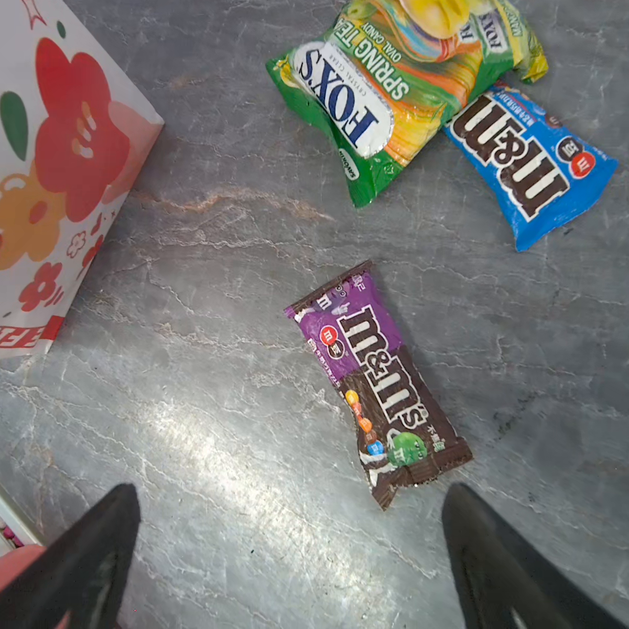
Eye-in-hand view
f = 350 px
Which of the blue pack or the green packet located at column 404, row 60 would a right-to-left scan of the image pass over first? The blue pack.
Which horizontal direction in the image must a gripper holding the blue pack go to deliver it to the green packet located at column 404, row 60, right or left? Left.
